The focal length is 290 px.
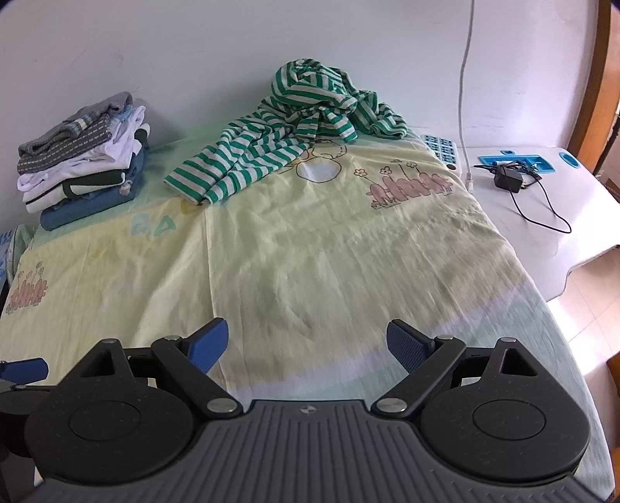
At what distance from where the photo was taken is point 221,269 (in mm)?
301

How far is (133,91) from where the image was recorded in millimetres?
426

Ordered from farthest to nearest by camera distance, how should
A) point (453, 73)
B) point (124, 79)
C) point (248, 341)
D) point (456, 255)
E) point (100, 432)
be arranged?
point (453, 73)
point (124, 79)
point (456, 255)
point (248, 341)
point (100, 432)

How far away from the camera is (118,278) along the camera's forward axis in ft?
1.001

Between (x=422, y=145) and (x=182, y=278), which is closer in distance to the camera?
(x=182, y=278)

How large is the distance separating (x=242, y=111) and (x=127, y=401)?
58.9cm

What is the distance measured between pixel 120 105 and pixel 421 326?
20.27 inches

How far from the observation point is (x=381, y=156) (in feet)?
1.359

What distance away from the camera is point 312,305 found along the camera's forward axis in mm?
265

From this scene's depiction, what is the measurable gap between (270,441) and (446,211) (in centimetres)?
34.8

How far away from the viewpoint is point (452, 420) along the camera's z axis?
0.163 feet

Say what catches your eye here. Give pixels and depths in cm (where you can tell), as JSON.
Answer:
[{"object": "blue tray", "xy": [515, 159], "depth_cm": 64.1}, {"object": "wall", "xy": [155, 46], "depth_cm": 37.7}, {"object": "white cord", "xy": [460, 97]}, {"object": "yellow sheet", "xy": [310, 252], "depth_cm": 30.7}, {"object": "white table", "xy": [581, 216]}, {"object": "black adapter", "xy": [508, 180], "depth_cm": 52.9}]

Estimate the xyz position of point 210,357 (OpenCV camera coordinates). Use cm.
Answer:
(-4.1, 4.3, 11.0)

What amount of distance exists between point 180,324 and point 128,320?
0.232 feet

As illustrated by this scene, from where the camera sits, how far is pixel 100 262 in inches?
12.82

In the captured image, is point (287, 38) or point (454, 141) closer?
point (287, 38)

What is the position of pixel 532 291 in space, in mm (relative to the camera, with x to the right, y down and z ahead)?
(240, 41, 244)

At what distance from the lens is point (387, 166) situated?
1.305 feet
